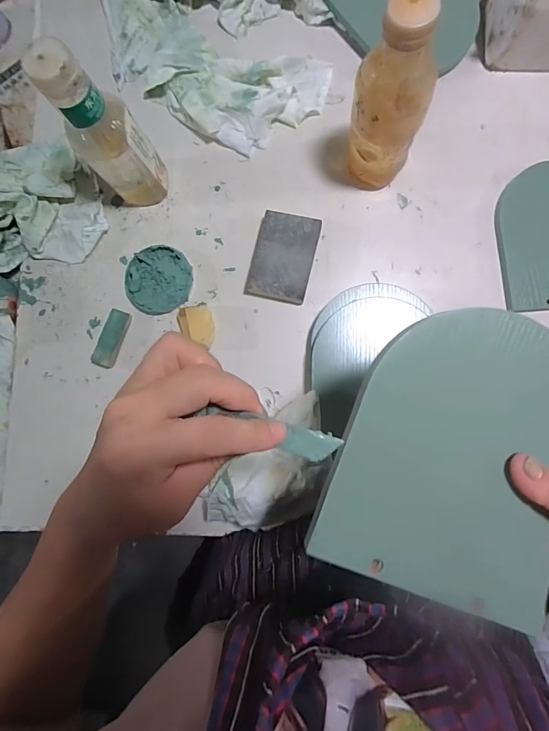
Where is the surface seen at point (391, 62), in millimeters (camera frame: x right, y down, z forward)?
(96, -250, 296)

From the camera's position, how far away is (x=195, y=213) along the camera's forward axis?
0.474m

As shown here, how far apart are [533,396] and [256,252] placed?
1.051ft

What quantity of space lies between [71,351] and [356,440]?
0.388 metres

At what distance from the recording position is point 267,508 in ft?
1.281

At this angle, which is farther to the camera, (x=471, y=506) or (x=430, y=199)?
(x=430, y=199)

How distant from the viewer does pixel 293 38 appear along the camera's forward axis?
47.3cm

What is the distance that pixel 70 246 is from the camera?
1.560ft

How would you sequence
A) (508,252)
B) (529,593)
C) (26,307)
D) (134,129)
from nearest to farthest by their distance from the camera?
1. (529,593)
2. (134,129)
3. (508,252)
4. (26,307)

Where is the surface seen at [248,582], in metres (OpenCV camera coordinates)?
(-0.023, 0.190, 0.365)

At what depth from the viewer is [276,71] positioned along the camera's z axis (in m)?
0.453

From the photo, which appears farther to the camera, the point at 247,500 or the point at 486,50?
the point at 486,50

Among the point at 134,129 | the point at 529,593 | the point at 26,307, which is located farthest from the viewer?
the point at 26,307

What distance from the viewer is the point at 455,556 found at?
244 mm

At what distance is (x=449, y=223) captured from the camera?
451mm

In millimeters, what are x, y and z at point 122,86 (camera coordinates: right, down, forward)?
(-204, -377, 486)

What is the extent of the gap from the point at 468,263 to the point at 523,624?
351 mm

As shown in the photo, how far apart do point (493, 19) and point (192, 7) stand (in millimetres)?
379

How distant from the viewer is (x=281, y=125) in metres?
0.464

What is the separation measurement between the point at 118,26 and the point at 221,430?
580 mm

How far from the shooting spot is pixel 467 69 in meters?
0.449

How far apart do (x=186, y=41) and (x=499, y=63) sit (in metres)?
0.391

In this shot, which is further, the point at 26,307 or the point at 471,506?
the point at 26,307
